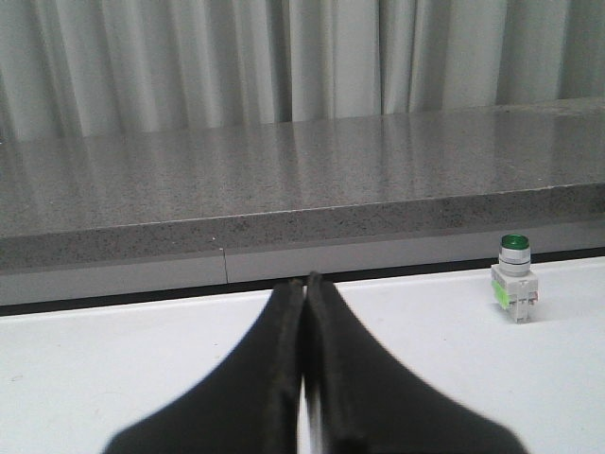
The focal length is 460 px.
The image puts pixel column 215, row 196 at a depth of 58.6 centimetres.
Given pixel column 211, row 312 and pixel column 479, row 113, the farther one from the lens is pixel column 479, row 113.
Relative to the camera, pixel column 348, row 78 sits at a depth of 108.5 centimetres.
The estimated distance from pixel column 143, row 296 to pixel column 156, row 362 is 13.1 centimetres.
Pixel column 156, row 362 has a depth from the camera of 43.0 centimetres.
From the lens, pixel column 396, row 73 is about 108.2 centimetres away.
